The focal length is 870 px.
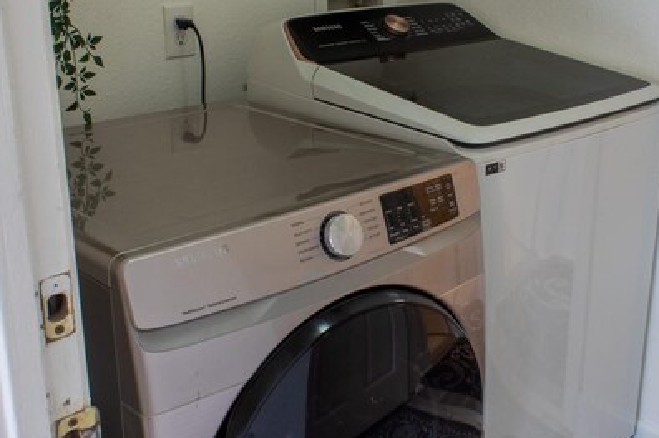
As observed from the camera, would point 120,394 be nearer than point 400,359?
Yes

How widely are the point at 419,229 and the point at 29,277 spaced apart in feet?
2.31

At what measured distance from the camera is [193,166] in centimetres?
130

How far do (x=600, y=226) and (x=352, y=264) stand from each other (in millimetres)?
679

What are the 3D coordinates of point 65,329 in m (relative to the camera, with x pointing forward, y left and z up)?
(0.64, 0.19, -0.08)

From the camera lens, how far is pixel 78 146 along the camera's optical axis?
4.63 ft

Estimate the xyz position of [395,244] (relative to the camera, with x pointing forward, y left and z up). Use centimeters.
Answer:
(118, -9, -4)

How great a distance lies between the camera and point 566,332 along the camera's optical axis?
1.62 meters

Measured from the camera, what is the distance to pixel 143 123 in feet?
5.13

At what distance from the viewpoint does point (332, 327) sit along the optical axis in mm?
1088

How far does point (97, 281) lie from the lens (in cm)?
98

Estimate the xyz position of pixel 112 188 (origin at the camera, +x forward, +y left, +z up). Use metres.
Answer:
(1.21, 0.30, 0.04)

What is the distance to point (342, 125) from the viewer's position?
1.54 meters

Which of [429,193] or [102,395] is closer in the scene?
[102,395]

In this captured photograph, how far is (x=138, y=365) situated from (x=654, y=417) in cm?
136

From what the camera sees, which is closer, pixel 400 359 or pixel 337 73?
pixel 400 359

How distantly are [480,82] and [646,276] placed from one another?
0.57m

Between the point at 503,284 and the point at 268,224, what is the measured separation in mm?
561

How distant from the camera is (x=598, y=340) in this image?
1.71m

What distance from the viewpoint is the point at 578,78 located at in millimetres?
1662

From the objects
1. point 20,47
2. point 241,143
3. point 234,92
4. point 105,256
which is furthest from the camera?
point 234,92

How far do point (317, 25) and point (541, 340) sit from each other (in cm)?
74

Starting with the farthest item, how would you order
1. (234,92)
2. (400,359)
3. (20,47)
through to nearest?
1. (234,92)
2. (400,359)
3. (20,47)
